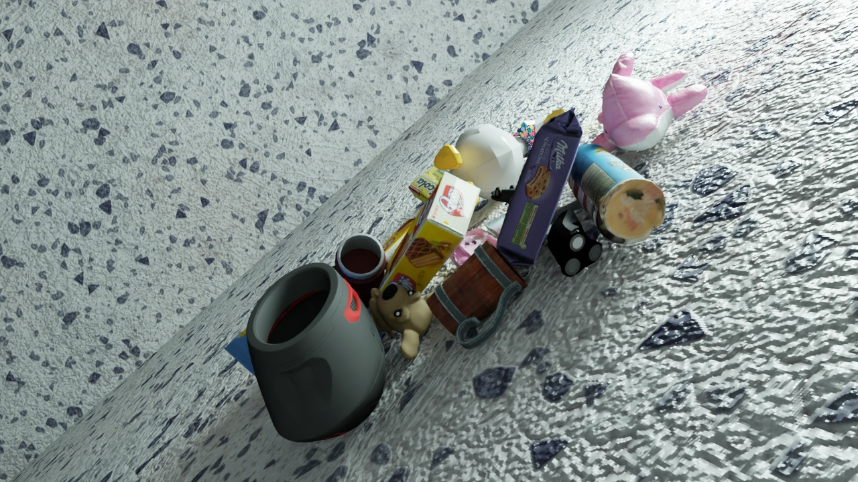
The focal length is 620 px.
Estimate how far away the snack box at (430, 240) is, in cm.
96.4
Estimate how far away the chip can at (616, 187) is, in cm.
77.5
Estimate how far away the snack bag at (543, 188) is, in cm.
79.1
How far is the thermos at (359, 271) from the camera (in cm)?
108.4
